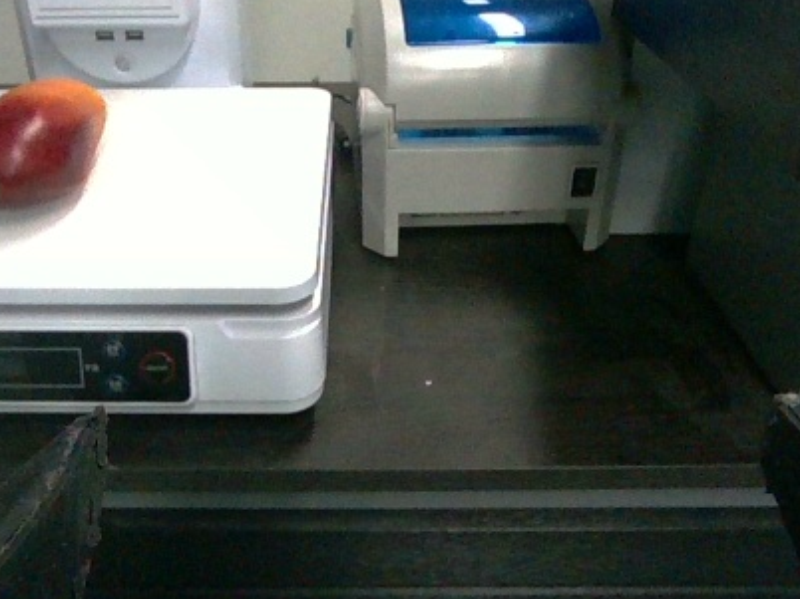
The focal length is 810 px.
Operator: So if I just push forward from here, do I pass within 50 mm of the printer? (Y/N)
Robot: N.
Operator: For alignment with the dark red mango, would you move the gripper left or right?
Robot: left
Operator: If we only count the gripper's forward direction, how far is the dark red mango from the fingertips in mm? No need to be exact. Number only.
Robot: 302
